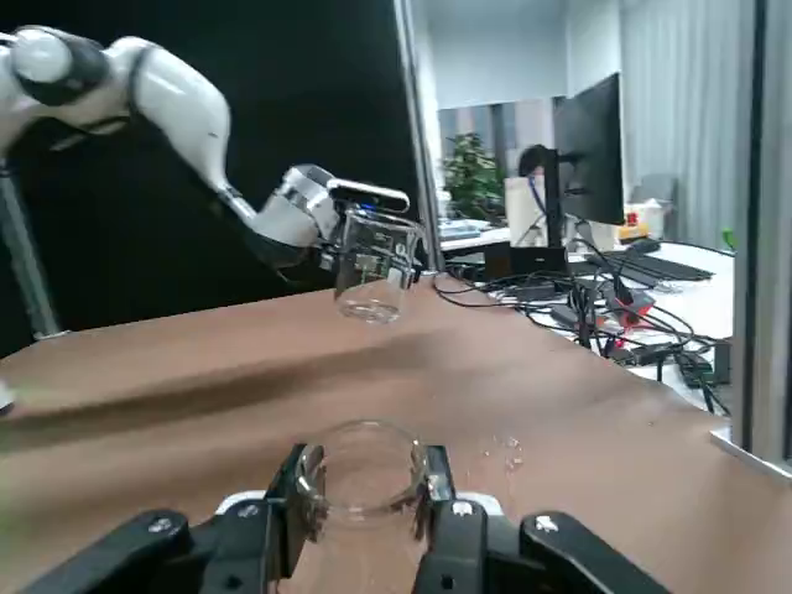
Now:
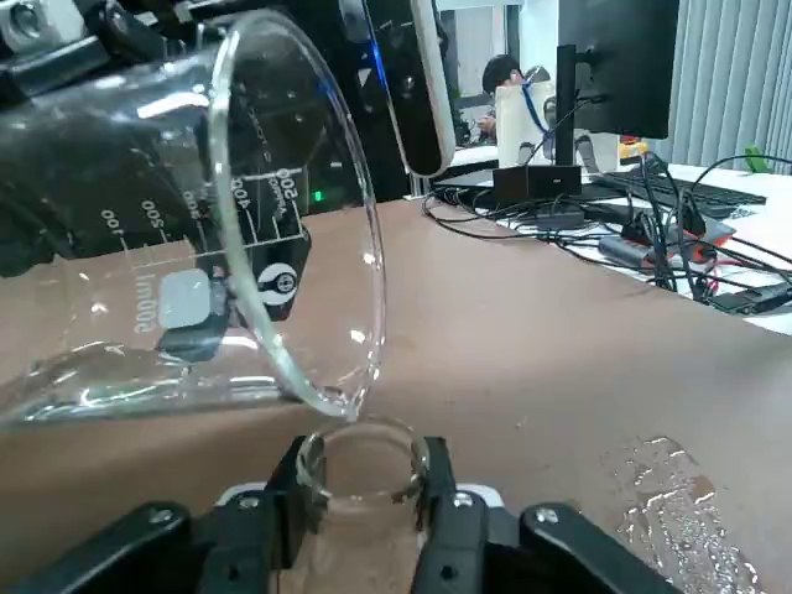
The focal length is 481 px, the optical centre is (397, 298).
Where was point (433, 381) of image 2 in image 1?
[379, 404]
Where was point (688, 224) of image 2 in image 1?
[620, 296]
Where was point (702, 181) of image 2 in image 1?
[676, 259]
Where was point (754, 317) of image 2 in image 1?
[637, 368]
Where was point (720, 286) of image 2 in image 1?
[625, 344]
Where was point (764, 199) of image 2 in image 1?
[711, 275]
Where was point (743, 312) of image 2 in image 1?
[631, 363]
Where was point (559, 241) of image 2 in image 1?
[526, 309]
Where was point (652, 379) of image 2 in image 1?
[529, 405]
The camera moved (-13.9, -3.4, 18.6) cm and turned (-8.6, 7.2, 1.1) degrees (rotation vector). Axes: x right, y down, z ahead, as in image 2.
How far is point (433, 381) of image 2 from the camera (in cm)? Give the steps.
Match in image 1: (379, 404)
Lens distortion: small
With the camera's turn undone = (379, 404) rotated by (8.6, -7.2, -1.1) degrees = (320, 332)
Shift in x = 320 - 433 = -113 px
Pixels from centre = 320 - 397 = -77 px
Depth = (focal length * move right - pixels from centre * move ahead) / shift = (481 * (-13.9) - (-77) * 18.6) / (-113) = (-6685.9 - (-1432.2)) / (-113) = -5253.7 / (-113) = 46.5 cm
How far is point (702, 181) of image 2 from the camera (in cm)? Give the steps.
Match in image 1: (676, 259)
Lens distortion: small
With the camera's turn undone = (676, 259) rotated by (8.6, -7.2, -1.1) degrees = (604, 185)
Shift in x = 604 - 702 = -98 px
Pixels from centre = 604 - 397 = 207 px
Depth = (focal length * move right - pixels from centre * move ahead) / shift = (481 * (-13.9) - 207 * 18.6) / (-98) = (-6685.9 - 3850.2) / (-98) = -10536.1 / (-98) = 107.5 cm
